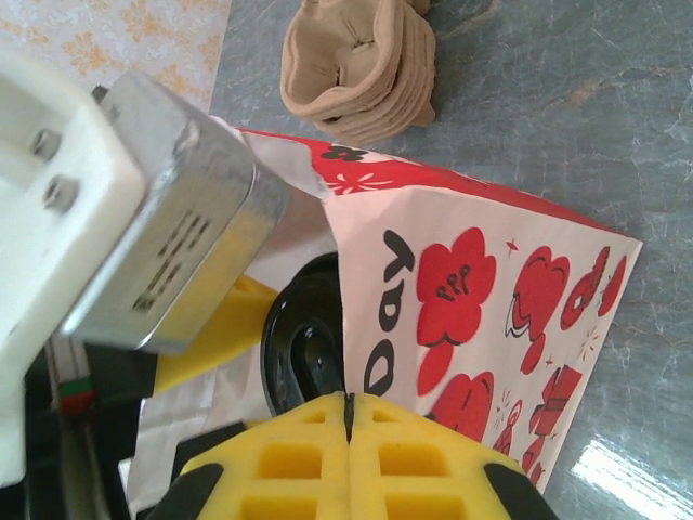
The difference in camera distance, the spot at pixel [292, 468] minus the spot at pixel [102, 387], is -0.023 meters.
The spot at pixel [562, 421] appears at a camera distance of 0.276 meters.
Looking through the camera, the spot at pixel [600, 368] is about 0.285 meters away.
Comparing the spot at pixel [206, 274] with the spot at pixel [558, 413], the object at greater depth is the spot at pixel [558, 413].
